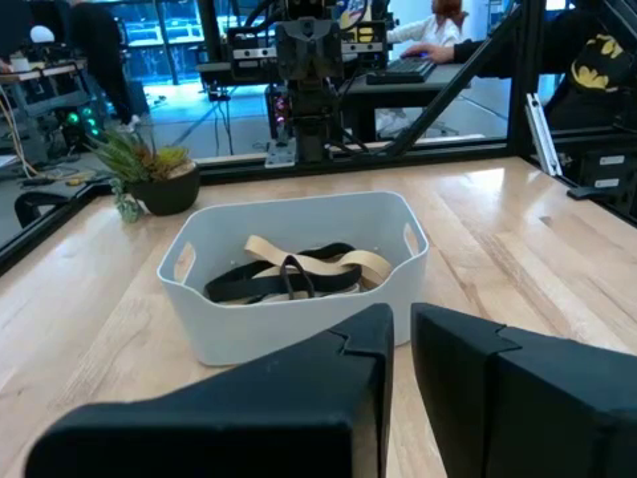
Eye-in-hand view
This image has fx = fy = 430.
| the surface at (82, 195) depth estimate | 70.2cm |
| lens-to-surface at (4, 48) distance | 382.3cm |
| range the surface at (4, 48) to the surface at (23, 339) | 447.9cm |
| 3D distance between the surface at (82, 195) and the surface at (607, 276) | 72.1cm |
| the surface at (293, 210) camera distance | 41.5cm |
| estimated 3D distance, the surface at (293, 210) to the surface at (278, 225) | 2.1cm |
